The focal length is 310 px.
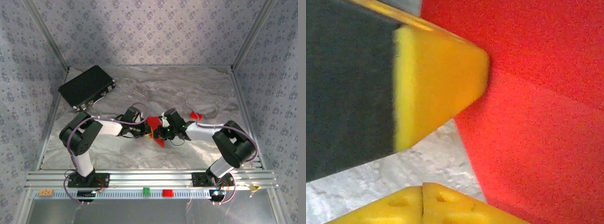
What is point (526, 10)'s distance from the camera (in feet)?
0.306

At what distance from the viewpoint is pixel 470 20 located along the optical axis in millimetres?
106

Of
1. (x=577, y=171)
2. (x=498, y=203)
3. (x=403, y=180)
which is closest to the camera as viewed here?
(x=577, y=171)

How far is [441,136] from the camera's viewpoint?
0.420ft

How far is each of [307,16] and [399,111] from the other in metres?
0.033

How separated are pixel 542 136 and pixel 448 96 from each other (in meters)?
0.033

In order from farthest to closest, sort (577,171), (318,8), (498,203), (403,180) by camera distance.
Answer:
1. (403,180)
2. (498,203)
3. (577,171)
4. (318,8)

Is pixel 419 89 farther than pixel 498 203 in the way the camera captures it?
No

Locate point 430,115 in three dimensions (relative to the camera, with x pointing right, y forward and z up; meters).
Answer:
(-0.007, 0.087, -0.001)

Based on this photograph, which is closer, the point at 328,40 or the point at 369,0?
the point at 328,40

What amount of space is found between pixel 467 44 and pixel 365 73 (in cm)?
3.4

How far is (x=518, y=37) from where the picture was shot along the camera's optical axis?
9.7cm

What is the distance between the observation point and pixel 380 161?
159 millimetres

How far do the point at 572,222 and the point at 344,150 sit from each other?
0.072 meters

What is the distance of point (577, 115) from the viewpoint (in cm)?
9.2

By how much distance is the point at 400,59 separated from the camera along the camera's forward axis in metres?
0.076

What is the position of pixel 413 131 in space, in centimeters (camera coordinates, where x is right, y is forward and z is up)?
(-1.1, 8.4, -0.5)

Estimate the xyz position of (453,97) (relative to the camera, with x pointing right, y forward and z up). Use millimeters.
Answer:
(-1, 93, 5)

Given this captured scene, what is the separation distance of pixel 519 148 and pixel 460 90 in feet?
0.095

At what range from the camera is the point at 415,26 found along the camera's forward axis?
0.253 feet

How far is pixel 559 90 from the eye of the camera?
9.3 cm

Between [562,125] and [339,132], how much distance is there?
0.065m
